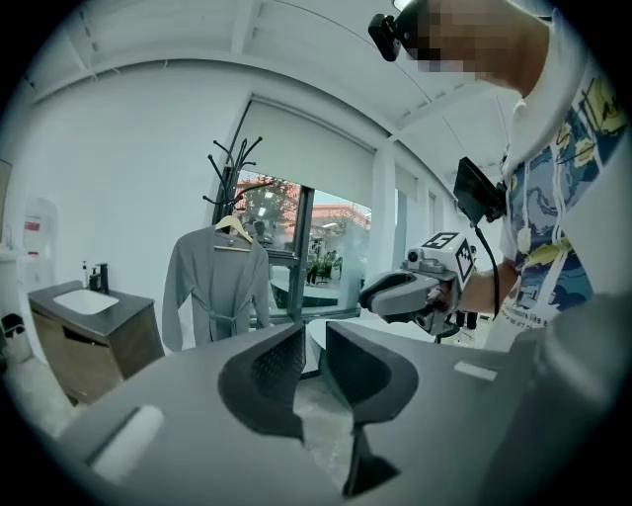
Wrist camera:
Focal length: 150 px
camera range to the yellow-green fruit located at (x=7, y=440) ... No yellow-green fruit visible
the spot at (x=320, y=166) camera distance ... 4.4 feet
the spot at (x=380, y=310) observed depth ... 0.6 feet
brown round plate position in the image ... Not visible
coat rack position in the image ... (x=236, y=164)
